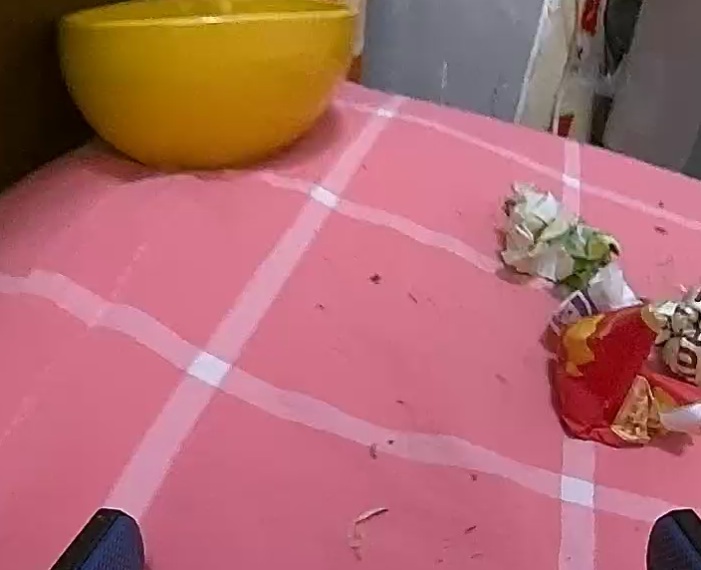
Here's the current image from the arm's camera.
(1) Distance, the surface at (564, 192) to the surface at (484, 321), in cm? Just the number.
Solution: 12.7
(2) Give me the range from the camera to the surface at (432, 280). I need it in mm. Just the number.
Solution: 216
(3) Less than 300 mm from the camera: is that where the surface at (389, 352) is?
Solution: Yes.
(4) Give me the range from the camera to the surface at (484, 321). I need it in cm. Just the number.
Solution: 20.2
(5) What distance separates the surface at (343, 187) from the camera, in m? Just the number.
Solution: 0.252
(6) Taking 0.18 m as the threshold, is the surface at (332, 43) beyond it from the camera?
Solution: Yes.
